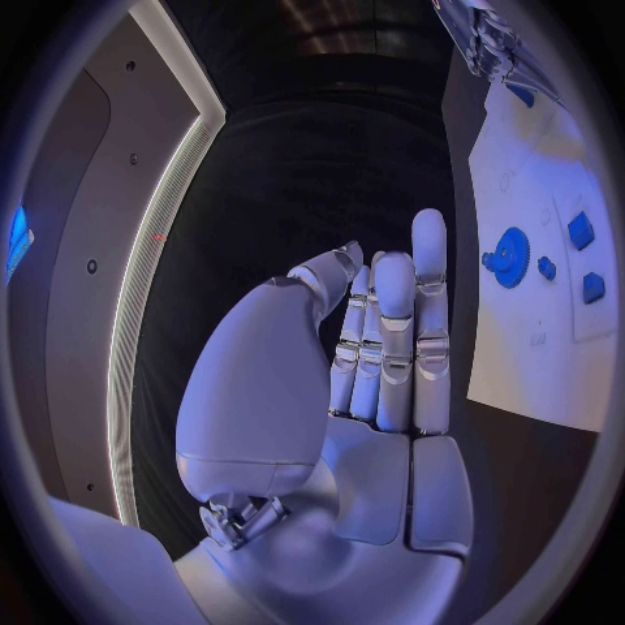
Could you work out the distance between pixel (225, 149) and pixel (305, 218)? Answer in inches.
37.6 inches
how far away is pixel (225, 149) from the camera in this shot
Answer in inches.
40.0 inches
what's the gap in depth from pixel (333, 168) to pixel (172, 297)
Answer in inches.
4.9 inches
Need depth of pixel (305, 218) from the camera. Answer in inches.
29.3 inches
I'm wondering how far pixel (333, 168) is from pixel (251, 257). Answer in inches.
20.8 inches
